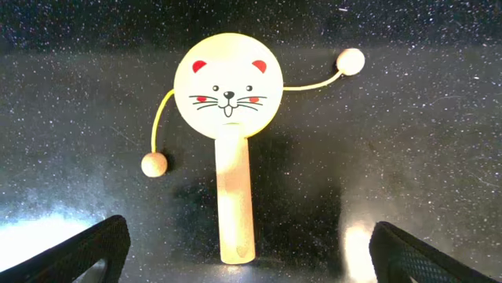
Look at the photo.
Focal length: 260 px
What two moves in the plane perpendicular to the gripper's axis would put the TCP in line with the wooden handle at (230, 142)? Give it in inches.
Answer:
left by 0.4, up by 0.8
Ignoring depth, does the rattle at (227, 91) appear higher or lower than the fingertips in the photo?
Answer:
higher
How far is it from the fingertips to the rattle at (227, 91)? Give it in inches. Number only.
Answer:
2.3
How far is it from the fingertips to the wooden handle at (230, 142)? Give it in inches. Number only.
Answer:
1.4
